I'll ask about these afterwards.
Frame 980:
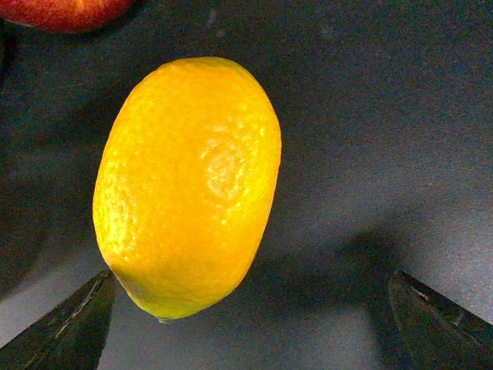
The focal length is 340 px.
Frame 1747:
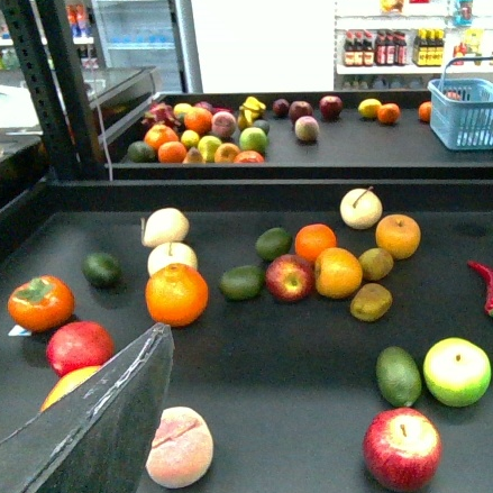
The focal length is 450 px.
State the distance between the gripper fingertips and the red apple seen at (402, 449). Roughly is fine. 409 mm
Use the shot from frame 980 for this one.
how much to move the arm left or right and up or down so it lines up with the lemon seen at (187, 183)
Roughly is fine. left 16 mm; up 33 mm
